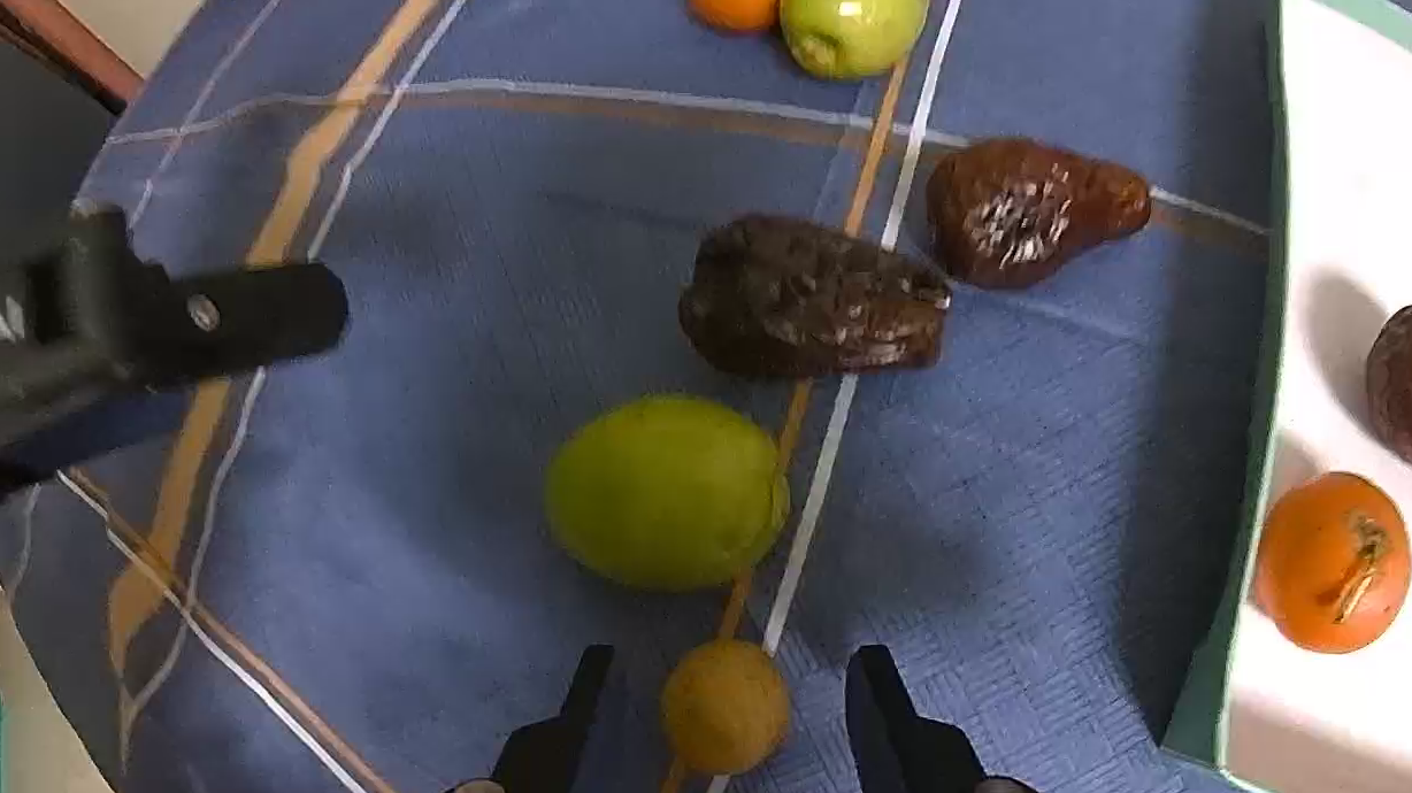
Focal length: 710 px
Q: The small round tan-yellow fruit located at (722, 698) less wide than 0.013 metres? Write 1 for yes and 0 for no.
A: 0
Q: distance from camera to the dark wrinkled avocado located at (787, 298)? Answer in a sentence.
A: I'd say 0.131 metres.
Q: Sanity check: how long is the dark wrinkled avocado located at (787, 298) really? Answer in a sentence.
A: I'd put the dark wrinkled avocado located at (787, 298) at 0.051 metres.
